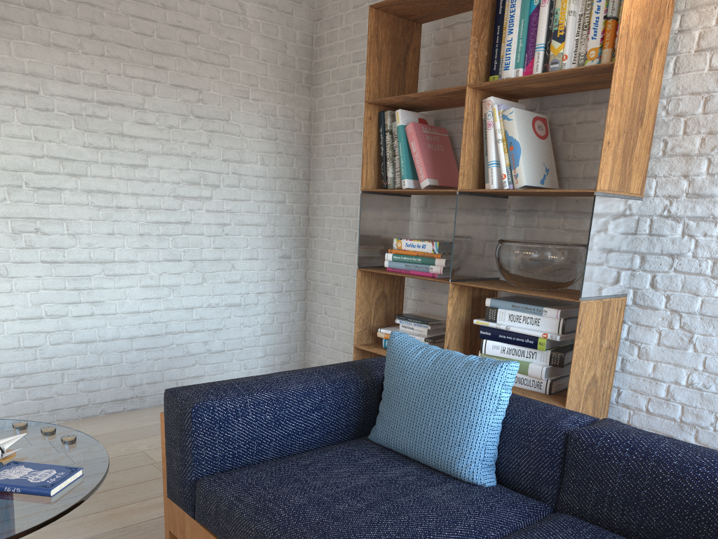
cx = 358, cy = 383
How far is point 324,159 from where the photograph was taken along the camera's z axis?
400 cm

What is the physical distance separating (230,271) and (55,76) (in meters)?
1.37

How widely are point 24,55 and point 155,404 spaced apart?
76.2 inches

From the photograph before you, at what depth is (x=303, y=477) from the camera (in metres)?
1.87

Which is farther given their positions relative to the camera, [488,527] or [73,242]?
[73,242]

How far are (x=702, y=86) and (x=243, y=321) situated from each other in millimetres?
2797

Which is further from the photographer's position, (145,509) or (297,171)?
(297,171)

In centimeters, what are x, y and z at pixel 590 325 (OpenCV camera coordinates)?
(92, -23, 242)

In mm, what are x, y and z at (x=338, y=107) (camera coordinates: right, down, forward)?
(-130, -1733, 3835)

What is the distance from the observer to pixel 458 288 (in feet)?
9.31

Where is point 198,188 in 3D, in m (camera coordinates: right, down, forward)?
(-0.96, -1.16, 3.64)

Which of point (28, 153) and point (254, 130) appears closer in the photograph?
point (28, 153)

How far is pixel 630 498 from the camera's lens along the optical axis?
5.38 feet

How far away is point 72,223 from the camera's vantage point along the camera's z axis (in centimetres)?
324

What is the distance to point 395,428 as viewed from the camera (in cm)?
207

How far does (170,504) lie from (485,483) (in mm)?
1061

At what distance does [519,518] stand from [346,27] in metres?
3.23

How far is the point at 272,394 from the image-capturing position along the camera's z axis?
2.05 metres

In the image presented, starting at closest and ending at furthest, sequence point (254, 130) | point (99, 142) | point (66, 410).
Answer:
point (99, 142) < point (66, 410) < point (254, 130)

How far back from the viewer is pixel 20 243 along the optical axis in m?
3.11

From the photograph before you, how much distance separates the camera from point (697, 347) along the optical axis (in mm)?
2423

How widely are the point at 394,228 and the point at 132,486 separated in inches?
74.8

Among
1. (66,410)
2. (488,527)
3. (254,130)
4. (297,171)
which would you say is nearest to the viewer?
(488,527)
